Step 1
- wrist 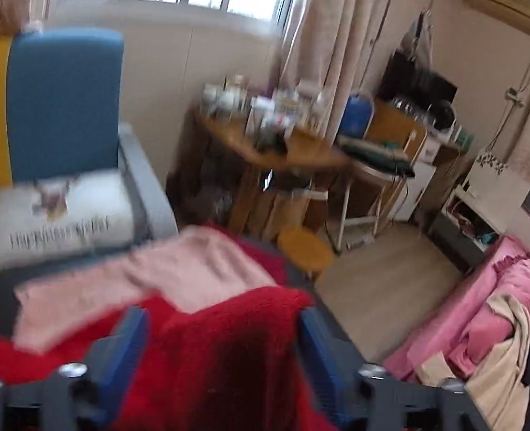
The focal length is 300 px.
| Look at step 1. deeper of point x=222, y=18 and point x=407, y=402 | Point x=222, y=18. |
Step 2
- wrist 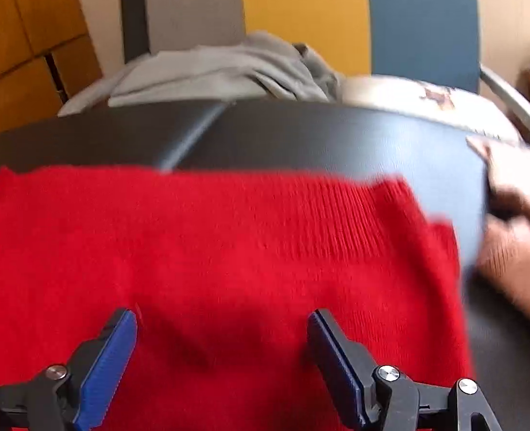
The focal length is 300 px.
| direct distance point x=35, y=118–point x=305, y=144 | 120.3 cm. |
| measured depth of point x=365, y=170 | 27.9 cm. |
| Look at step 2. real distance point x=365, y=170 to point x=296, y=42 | 70.1 cm. |
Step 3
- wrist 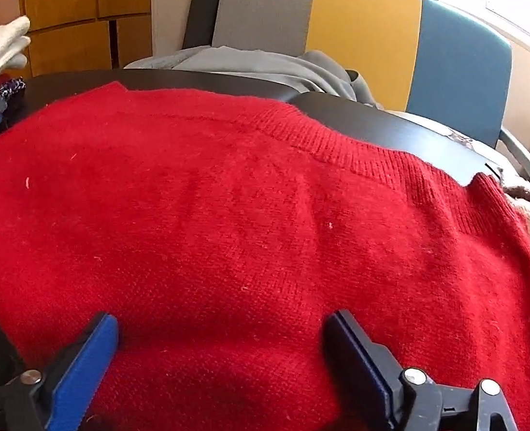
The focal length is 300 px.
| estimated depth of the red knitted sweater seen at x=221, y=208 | 14.4 cm. |
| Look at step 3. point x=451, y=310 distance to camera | 11.1 cm. |
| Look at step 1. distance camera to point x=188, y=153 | 137.2 cm. |
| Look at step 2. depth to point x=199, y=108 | 42.9 cm. |
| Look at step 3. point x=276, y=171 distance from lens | 17.5 cm. |
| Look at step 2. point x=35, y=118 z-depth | 92.3 cm. |
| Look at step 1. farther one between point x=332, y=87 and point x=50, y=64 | Point x=332, y=87. |
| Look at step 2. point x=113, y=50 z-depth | 121.4 cm. |
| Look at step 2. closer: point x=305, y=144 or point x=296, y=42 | Point x=305, y=144. |
